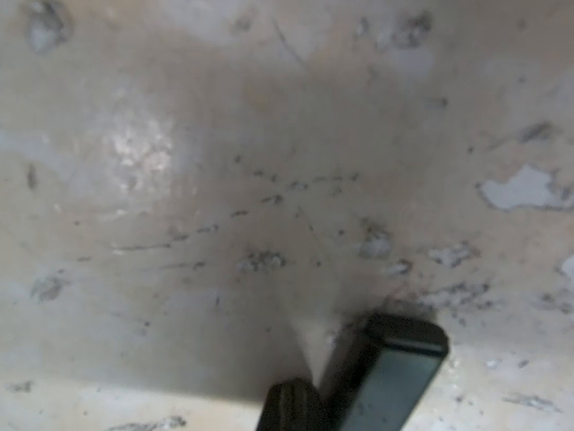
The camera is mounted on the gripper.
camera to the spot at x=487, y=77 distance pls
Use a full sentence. In this image, the depth of the spot at x=487, y=77 is roughly 0.061 meters.
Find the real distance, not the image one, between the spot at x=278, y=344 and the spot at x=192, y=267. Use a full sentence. The actual distance between the spot at x=278, y=344 and the spot at x=192, y=267 is close to 0.029 meters.
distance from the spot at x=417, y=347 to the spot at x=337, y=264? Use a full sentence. Measured point to point, the spot at x=417, y=347 and the spot at x=337, y=264 are 0.027 meters apart.
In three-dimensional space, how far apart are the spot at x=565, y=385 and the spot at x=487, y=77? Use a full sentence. The Euclidean distance from the spot at x=565, y=385 to the spot at x=487, y=77 measures 0.089 meters.
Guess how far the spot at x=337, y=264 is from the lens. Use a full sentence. The estimated depth of the spot at x=337, y=264 from the camera is 0.078 meters.
